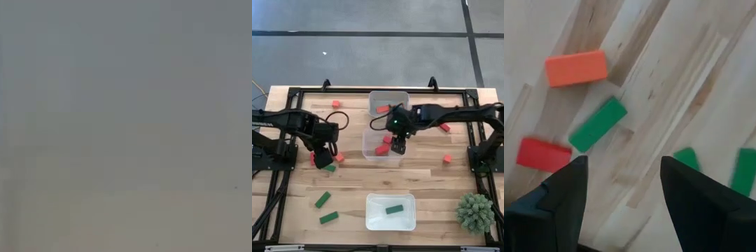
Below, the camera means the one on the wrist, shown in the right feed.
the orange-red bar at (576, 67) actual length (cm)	6
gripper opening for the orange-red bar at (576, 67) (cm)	3
